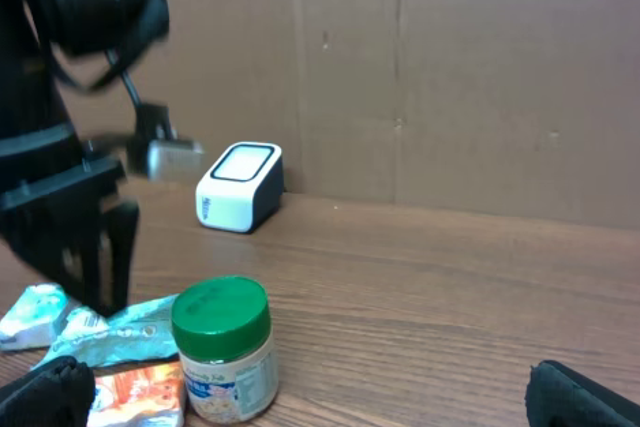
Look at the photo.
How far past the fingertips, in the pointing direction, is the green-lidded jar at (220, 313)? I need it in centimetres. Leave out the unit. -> 16.8
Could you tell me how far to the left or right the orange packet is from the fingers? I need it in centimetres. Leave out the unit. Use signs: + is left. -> 12.0
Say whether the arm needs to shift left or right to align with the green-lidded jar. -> left
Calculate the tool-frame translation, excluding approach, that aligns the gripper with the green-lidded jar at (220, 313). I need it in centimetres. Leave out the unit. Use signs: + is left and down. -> (6.6, 10.6)
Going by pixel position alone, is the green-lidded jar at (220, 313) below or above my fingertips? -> above
